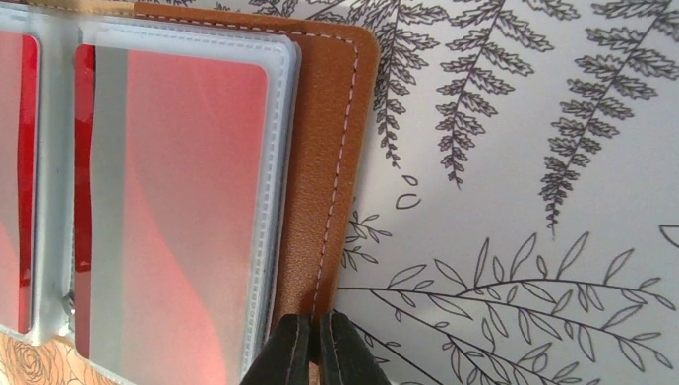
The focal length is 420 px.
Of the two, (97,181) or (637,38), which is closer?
(637,38)

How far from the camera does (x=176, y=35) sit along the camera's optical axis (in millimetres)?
87

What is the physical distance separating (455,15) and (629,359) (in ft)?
0.22

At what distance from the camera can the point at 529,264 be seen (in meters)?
0.08

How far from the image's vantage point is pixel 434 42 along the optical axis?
79 mm

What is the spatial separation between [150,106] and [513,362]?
92 mm

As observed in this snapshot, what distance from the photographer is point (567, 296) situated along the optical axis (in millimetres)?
79

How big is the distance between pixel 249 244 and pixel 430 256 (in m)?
0.04

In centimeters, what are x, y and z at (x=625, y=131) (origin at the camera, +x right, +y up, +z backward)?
(4.7, 1.0, -7.2)

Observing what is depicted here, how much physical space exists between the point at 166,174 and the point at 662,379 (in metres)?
0.10

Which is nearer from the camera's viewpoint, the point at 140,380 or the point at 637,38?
the point at 637,38

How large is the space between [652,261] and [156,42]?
0.10 metres

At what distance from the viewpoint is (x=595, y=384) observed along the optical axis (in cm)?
8.0

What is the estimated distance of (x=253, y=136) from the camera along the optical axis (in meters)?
0.09

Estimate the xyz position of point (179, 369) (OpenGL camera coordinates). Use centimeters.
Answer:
(-4.0, -4.4, -10.3)

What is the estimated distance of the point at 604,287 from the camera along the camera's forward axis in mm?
76

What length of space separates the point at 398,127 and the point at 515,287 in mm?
37

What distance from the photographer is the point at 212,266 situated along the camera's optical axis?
94 millimetres

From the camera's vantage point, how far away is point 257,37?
8.3 centimetres

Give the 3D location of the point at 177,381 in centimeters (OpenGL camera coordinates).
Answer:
(-4.1, -4.7, -10.4)

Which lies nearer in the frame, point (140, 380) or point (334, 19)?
point (334, 19)
